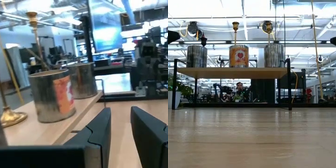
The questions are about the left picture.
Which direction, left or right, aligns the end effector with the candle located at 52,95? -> Looks like left.
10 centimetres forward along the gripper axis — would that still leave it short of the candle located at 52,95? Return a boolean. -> true
